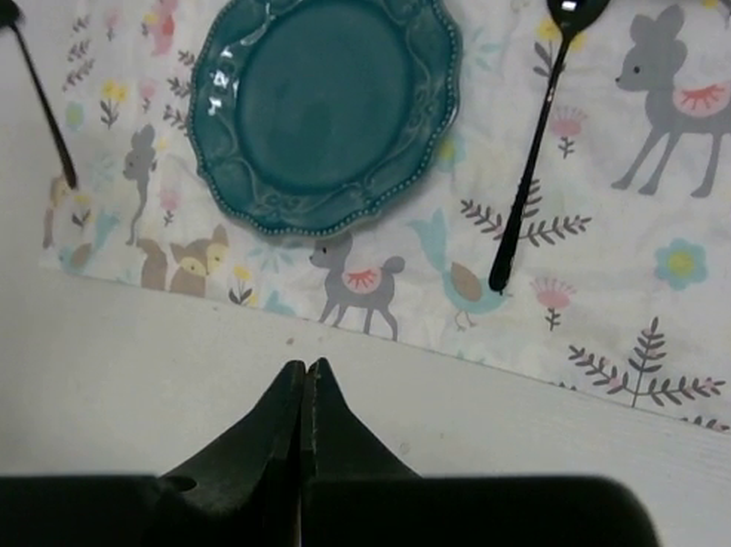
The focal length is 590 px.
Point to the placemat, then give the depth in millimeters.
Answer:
(623,334), 332 millimeters

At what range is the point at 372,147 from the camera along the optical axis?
15.40 inches

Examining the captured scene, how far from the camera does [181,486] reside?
6.9 centimetres

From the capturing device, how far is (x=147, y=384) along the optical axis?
46.5 cm

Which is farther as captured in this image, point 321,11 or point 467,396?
point 321,11

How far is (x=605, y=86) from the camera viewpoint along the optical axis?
0.343 m

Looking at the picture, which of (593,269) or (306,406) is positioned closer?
(306,406)

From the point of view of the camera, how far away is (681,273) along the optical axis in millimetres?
323

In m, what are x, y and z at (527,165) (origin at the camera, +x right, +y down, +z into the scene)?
(0.095, -0.064, 0.356)

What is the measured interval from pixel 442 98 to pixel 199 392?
0.908 ft

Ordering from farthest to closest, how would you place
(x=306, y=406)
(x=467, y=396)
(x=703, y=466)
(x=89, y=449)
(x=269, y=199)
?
(x=89, y=449) → (x=269, y=199) → (x=467, y=396) → (x=703, y=466) → (x=306, y=406)

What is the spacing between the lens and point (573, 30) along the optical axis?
350mm

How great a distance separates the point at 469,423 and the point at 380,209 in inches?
5.65

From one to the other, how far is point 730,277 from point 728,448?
0.290 feet

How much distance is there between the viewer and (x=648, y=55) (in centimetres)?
33.6

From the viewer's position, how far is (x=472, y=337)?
0.364 meters

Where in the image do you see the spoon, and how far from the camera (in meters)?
(541, 128), 0.354 meters

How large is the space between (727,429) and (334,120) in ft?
0.967

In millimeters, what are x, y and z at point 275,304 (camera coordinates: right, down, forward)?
(-66, 23, 421)
